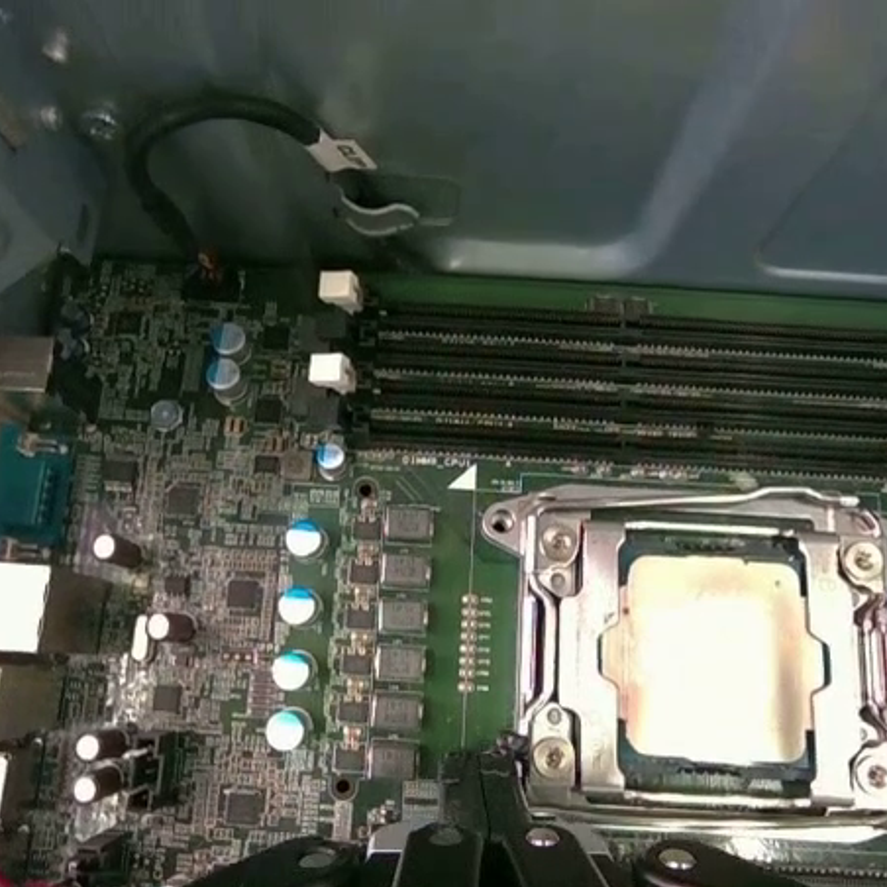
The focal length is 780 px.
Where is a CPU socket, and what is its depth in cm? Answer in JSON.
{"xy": [705, 676], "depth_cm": 16.8}
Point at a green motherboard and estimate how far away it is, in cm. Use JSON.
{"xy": [208, 491], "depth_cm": 18.5}
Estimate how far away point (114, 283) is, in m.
0.20
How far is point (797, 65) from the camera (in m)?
0.13
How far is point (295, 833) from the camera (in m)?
0.17
